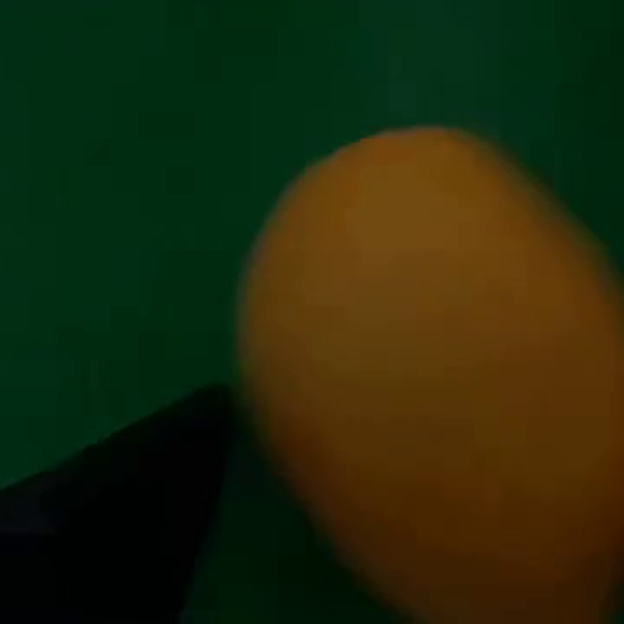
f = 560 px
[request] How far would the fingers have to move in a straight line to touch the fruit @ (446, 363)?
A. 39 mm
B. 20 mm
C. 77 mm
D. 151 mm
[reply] A.
